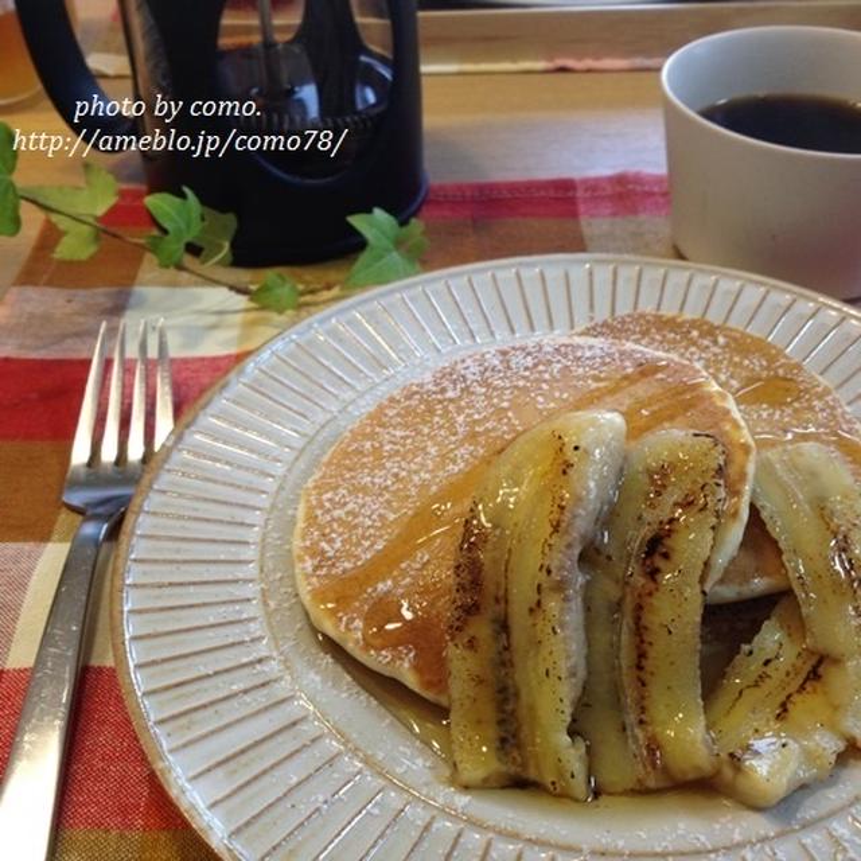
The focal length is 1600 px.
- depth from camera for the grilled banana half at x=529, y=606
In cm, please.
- 35.6 centimetres from the camera.
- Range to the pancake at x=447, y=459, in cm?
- Its depth is about 41.9 centimetres.
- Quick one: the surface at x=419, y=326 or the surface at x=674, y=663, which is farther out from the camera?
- The surface at x=419, y=326.
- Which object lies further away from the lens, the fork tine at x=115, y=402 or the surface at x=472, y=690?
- Farther: the fork tine at x=115, y=402
